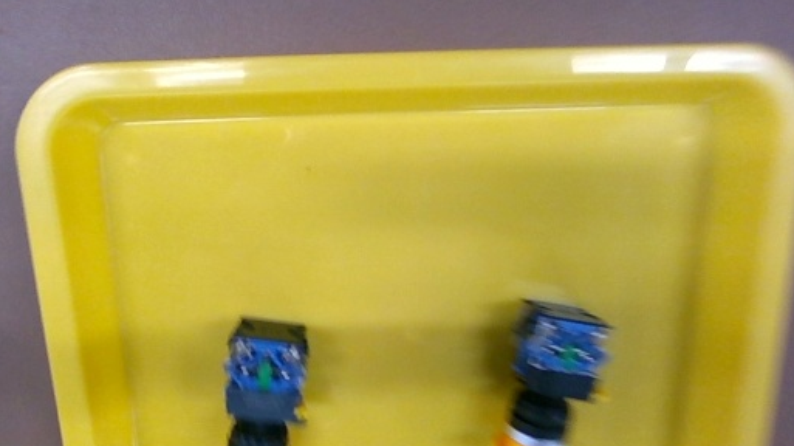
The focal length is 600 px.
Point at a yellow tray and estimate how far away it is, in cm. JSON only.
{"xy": [381, 200], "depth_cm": 28.2}
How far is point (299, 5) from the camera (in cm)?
26.2
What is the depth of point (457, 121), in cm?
27.5
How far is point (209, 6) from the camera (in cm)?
26.0
